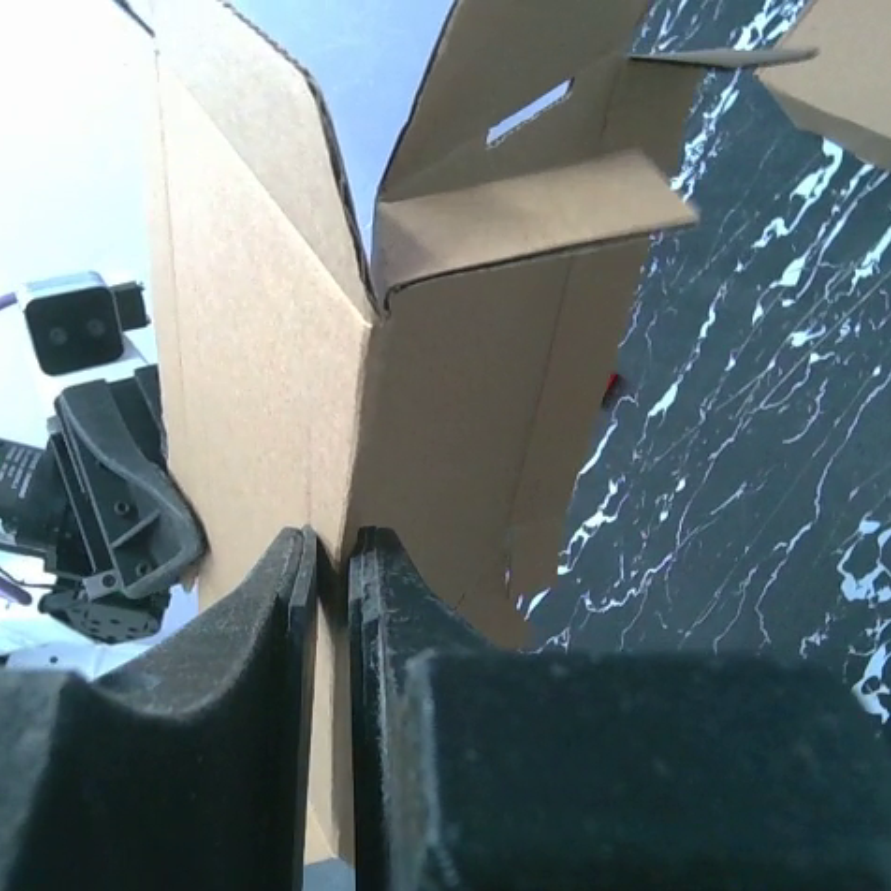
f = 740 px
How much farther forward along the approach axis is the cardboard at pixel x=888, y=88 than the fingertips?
28.6 cm
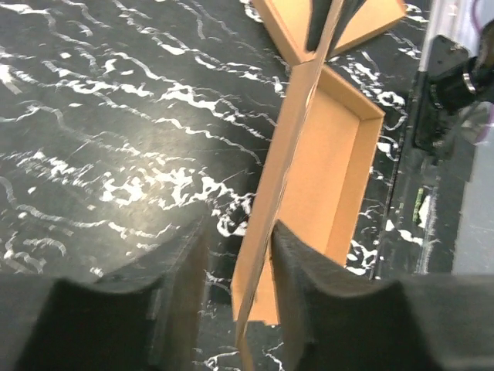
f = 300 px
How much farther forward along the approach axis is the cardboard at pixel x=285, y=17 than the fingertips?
33.4 cm
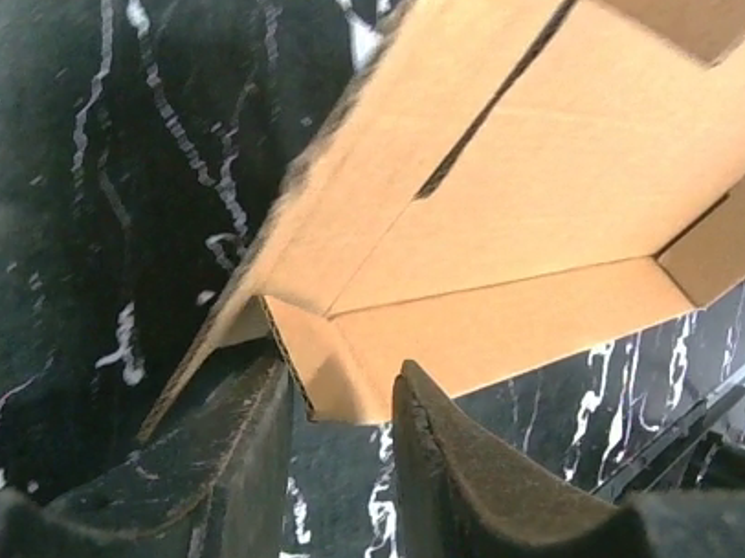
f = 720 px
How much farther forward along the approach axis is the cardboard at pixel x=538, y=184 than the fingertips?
5.7 cm
